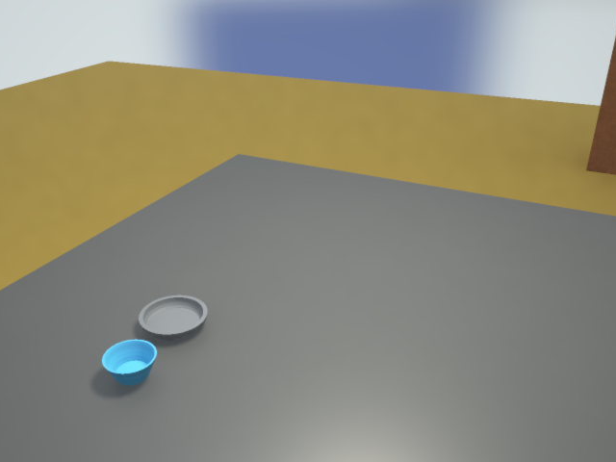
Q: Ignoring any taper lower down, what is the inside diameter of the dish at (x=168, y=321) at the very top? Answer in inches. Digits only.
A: 2.8
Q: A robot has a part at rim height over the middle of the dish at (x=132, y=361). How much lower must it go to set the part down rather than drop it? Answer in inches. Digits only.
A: 0.8
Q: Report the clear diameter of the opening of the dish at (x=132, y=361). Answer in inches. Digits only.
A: 2.0
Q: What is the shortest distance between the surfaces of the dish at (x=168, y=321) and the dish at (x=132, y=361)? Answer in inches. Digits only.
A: 1.1
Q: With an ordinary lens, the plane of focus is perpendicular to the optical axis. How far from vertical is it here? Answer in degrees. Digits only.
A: 27
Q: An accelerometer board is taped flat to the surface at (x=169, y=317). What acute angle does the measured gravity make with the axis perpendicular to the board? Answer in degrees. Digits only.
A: 0
